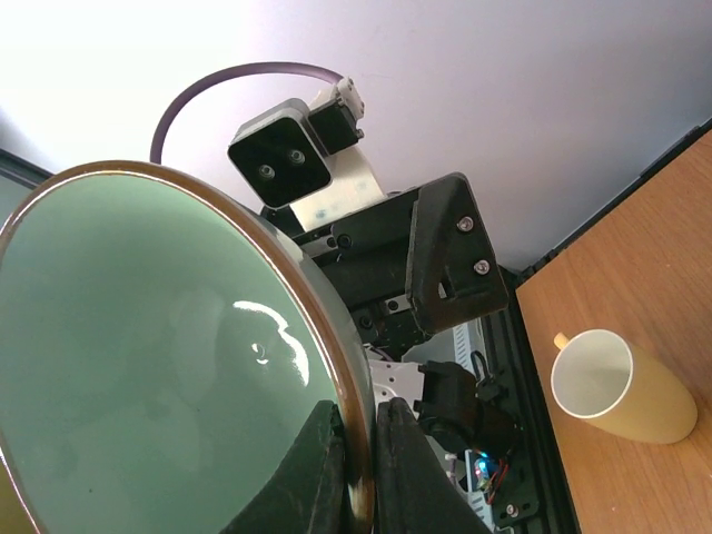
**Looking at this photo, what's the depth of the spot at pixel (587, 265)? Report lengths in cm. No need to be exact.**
58

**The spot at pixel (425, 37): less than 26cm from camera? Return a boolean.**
false

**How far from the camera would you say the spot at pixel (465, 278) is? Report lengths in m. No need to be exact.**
0.20

